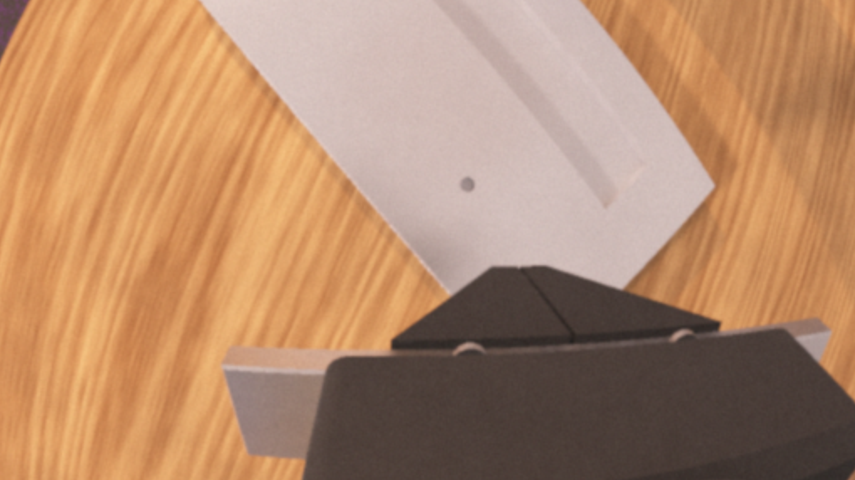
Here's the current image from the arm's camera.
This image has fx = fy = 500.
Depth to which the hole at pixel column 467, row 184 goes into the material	0.5 centimetres
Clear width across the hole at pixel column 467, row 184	0.6 centimetres
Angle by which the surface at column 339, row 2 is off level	0°
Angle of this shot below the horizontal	82°
